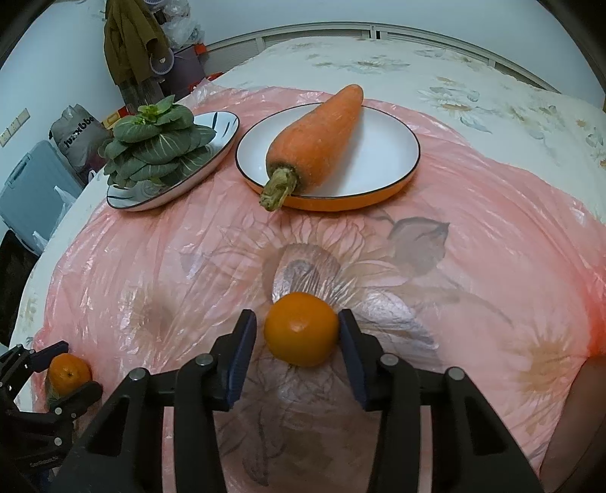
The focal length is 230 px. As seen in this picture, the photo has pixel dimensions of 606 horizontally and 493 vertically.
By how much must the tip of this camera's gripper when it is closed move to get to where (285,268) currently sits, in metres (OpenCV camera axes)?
(-0.008, -0.028, 0.016)

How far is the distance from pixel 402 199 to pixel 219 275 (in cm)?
14.6

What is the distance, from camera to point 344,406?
0.099m

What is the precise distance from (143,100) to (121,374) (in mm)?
1789

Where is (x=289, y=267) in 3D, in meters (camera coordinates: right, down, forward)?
(-0.004, 0.008, 0.145)

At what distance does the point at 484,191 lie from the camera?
151 millimetres

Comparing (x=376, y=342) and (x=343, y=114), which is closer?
(x=376, y=342)

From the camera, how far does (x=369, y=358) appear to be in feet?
0.254

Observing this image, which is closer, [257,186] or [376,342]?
[376,342]

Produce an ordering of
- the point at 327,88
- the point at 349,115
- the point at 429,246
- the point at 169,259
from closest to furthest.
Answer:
the point at 429,246 < the point at 169,259 < the point at 349,115 < the point at 327,88

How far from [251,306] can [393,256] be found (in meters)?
0.093

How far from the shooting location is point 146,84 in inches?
39.58

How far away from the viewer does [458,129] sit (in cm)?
20.6

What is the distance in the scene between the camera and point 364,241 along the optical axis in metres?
0.149

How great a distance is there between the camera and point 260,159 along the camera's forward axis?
0.201m

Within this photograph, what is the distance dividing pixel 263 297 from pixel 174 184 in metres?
0.148

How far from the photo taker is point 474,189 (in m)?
0.155

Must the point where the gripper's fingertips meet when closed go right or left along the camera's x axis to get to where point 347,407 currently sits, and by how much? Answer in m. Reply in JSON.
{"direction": "right", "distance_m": 0.025}

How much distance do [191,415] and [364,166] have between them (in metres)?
0.205

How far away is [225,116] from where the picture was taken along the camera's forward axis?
0.846 ft

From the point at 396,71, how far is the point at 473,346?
1.744 feet

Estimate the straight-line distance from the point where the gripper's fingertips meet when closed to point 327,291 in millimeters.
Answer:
23

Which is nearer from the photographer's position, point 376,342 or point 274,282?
point 376,342

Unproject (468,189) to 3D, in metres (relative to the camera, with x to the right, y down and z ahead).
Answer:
(0.149, -0.056, 0.157)

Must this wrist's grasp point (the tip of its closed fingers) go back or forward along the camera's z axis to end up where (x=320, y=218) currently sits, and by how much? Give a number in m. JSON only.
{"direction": "forward", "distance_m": 0.036}

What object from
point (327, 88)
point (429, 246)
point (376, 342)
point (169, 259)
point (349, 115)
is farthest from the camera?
point (327, 88)

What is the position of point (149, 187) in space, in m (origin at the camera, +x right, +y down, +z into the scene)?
(-0.162, -0.073, 0.212)
